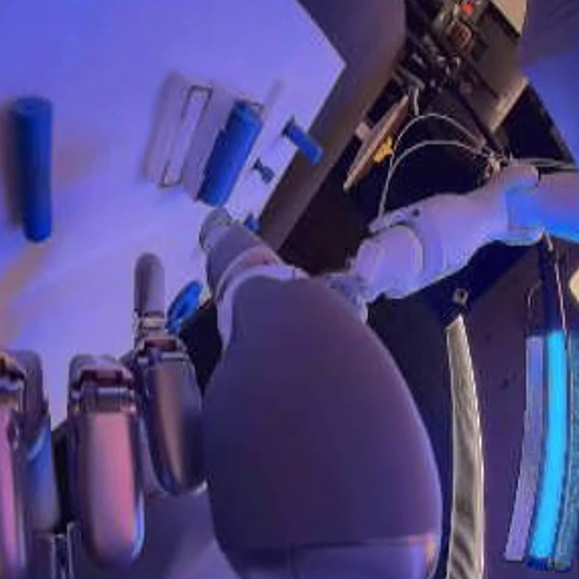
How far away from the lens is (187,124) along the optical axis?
139mm

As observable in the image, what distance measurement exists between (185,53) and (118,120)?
0.046 metres

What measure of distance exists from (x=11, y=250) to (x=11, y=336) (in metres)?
0.059

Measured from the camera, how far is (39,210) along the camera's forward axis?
0.076m

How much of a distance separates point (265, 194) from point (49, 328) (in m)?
0.304

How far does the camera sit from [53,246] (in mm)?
111

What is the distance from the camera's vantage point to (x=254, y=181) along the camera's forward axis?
1.018 ft

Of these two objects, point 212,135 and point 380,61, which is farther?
point 380,61

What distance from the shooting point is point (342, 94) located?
395mm

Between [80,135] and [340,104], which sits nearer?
[80,135]

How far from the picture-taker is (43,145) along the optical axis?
0.213 ft

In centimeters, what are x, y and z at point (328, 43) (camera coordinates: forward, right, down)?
(24.7, 5.2, -19.8)

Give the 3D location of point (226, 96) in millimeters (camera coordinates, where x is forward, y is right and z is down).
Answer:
(147, -32, -92)

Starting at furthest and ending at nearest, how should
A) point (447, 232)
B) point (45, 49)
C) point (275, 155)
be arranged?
point (447, 232) → point (275, 155) → point (45, 49)

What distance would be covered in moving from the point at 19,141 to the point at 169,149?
0.288ft

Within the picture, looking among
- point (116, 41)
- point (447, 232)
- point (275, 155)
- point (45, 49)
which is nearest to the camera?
point (45, 49)

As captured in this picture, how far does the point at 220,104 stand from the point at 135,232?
0.311 feet

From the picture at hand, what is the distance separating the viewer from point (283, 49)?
0.192 metres

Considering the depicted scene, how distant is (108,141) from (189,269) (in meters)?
0.215

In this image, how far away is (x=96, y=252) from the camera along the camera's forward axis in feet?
0.489

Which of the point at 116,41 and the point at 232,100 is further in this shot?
the point at 232,100

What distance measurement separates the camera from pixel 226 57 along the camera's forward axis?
0.483 ft

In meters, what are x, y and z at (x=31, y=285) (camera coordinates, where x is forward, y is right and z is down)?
(0.107, -0.142, -0.006)
